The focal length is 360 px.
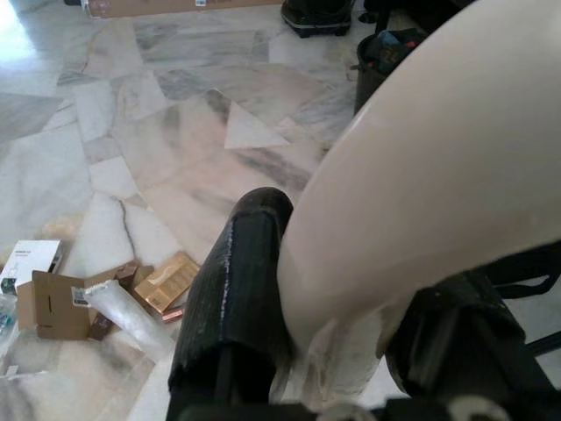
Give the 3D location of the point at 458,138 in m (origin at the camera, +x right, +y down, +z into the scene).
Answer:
(0.032, -0.012, 0.064)

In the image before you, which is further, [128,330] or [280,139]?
[280,139]

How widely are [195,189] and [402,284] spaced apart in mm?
985

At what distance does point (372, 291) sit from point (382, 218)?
0.02m

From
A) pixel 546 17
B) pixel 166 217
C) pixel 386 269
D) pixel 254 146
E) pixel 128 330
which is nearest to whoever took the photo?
pixel 546 17

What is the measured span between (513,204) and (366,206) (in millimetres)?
27

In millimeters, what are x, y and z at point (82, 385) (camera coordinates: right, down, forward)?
(-395, 360, 711)

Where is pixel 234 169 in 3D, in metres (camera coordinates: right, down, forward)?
(-0.138, -0.107, 1.073)

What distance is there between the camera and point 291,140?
1.15m

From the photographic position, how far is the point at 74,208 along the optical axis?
98.4 cm

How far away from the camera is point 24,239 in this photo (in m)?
0.92

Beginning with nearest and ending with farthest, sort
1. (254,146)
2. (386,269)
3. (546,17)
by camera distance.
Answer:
(546,17)
(386,269)
(254,146)

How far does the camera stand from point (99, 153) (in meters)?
1.12

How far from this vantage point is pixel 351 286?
0.282ft

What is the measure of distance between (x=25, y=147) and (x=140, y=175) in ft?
1.37

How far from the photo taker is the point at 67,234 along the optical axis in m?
0.93

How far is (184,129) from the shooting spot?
1193 mm

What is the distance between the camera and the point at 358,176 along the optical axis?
0.266 ft

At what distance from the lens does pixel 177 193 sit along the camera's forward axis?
39.96 inches

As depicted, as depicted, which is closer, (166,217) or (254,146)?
(166,217)

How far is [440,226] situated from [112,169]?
45.15 inches

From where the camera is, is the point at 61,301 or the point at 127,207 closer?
the point at 61,301

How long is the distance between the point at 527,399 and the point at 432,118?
2.41 inches
